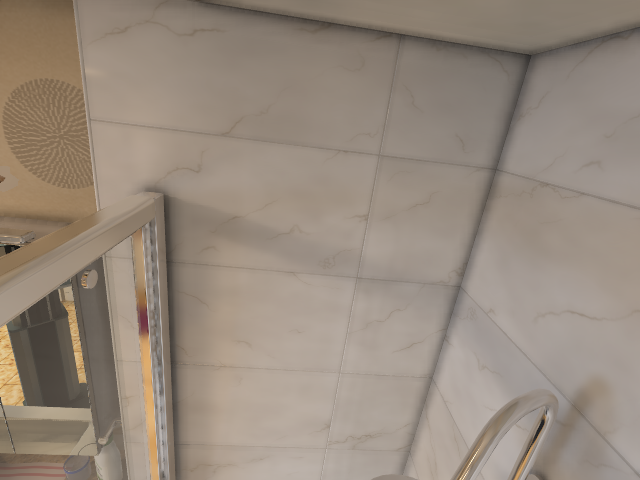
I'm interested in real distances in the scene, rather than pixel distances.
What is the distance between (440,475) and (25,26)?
4.722 feet

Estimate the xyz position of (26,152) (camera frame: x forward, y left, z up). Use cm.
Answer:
(79.5, 71.2, 21.2)

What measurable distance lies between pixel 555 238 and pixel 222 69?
2.236 feet

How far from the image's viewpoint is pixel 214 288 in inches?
31.67

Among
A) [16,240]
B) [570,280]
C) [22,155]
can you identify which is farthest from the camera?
[22,155]

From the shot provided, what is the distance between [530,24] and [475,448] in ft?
1.98

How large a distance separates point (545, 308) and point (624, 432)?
19.4cm

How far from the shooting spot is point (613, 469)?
431 millimetres

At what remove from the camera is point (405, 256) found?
0.81 m

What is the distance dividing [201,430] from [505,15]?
1187 millimetres

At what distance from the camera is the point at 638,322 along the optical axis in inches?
16.44

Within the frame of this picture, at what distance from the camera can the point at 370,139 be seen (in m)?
0.70

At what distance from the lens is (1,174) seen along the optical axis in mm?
809

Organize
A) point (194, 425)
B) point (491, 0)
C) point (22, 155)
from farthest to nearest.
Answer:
1. point (194, 425)
2. point (22, 155)
3. point (491, 0)

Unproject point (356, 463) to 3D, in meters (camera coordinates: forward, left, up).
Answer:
(1.056, -0.118, -0.720)

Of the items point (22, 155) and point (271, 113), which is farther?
point (22, 155)

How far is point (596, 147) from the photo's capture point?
49.9 centimetres

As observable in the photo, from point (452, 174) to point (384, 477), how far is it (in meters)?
0.60

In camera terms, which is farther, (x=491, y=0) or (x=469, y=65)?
(x=469, y=65)

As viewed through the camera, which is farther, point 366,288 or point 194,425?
point 194,425

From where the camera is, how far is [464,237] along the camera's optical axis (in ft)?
2.61

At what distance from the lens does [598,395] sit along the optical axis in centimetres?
46.0

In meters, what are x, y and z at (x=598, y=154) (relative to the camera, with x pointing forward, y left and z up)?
(0.495, -0.420, 0.129)
